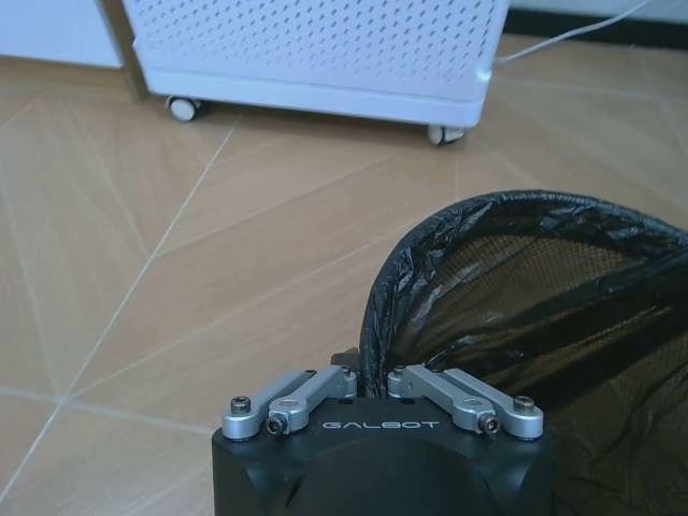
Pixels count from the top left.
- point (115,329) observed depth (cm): 50.1
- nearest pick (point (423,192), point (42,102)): point (423,192)
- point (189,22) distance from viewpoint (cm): 62.3
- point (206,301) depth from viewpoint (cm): 52.9
